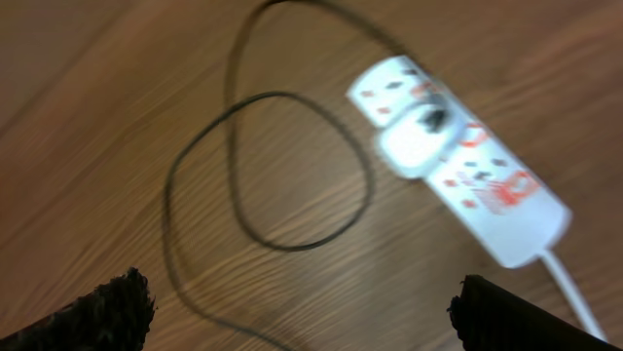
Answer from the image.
Estimate the distance from the camera to the red switch located at (498, 190). (Unit: centimeters) Digits only. Answer: 25.3
Estimate the distance from the camera to the surface at (420, 122). (Unit: centimeters) Digits only. Answer: 24.5
Estimate the distance from the camera to the surface at (210, 205). (Unit: centimeters) Digits only. Answer: 36.8
Estimate the distance from the camera to the surface at (582, 281). (Unit: centimeters) Digits only. Answer: 25.2
Estimate the distance from the camera to the surface at (494, 132). (Unit: centimeters) Digits only. Answer: 28.1
Estimate the distance from the camera to the surface at (259, 41). (Unit: centimeters) Digits only. Answer: 36.6
How far away does the surface at (372, 25) sit from the point where this was shot? (Unit: centimeters) Digits only. Answer: 32.5
